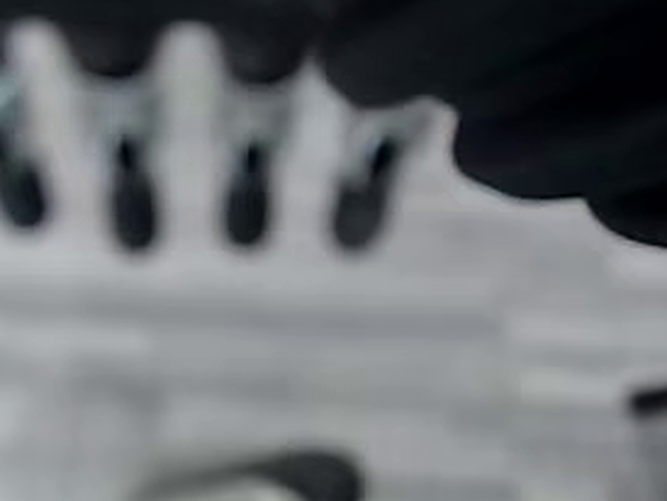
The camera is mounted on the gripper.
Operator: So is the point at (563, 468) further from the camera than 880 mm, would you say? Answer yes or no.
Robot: no
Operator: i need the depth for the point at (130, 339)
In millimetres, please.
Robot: In this image, the depth of the point at (130, 339) is roughly 548 mm.
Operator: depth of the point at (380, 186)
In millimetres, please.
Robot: In this image, the depth of the point at (380, 186) is roughly 166 mm.
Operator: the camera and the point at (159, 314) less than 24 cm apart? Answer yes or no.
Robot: no
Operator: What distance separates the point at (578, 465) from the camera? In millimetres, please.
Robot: The point at (578, 465) has a depth from the camera of 623 mm.
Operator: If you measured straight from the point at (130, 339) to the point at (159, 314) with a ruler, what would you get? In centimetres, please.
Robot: Going straight from the point at (130, 339) to the point at (159, 314) covers 2.9 cm.
